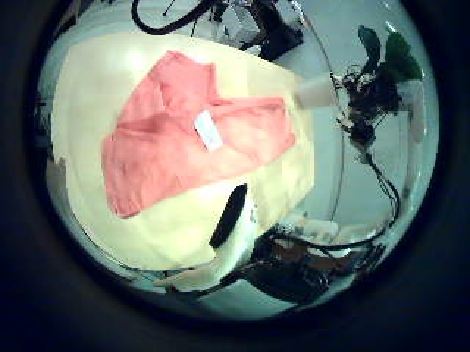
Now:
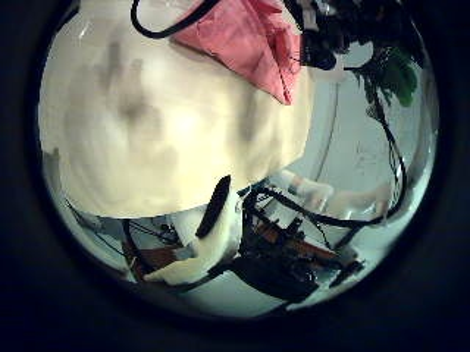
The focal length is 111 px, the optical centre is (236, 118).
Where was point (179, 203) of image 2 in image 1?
[197, 260]
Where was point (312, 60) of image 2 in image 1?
moved
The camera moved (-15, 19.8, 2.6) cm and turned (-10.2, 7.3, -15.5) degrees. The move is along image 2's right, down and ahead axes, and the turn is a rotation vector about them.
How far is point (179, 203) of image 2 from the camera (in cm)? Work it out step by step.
Same point in image 1: (197, 260)
Lens distortion: too large to triangulate
Depth by eye ~ 19.3 cm
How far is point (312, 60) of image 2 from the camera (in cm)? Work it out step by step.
Same point in image 1: it moved, so can't triangulate
Depth by eye ~ 15.3 cm
